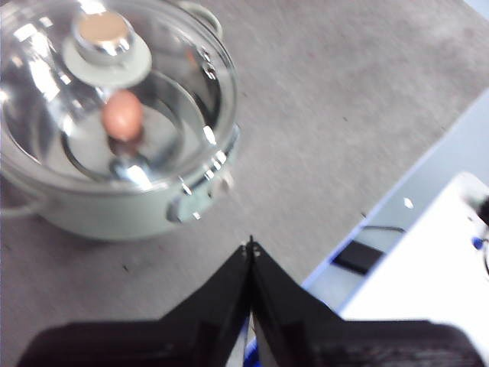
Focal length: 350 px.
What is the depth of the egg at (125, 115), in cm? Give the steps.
Real size ≈ 4.2 cm
Endpoints: (102, 115), (142, 115)
Apparent size = 142 - 102 = 40 px
Distance = focal length · real size / apparent size = 350 · 4.2 / 40 = 36.8 cm
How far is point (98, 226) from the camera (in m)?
0.339
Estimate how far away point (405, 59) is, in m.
0.660
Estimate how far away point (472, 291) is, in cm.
47.0
